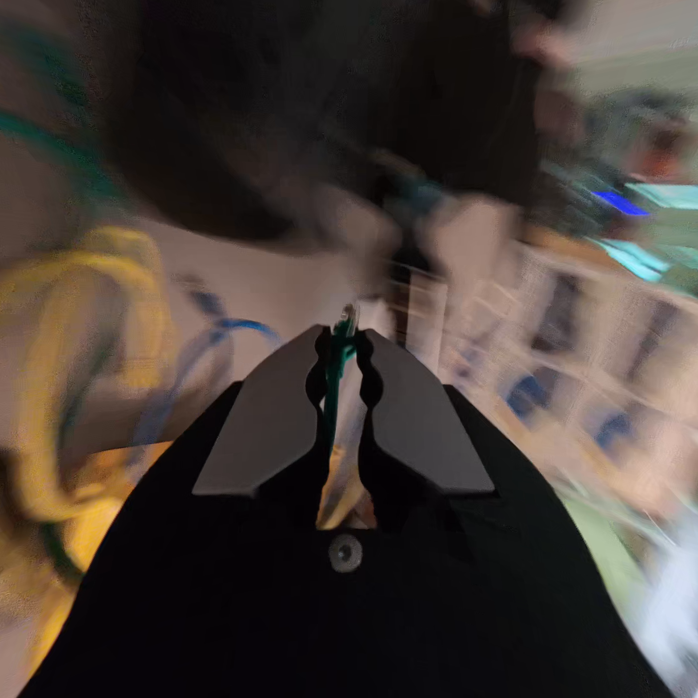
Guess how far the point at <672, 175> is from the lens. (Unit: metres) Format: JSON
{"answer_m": 2.844}
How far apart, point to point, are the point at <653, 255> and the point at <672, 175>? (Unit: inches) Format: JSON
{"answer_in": 75.4}
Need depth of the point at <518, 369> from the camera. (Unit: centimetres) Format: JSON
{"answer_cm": 43.1}
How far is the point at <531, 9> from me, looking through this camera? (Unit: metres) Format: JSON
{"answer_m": 0.069}
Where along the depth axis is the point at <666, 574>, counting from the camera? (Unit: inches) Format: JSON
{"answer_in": 106.2}
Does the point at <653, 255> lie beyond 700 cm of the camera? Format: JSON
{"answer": false}
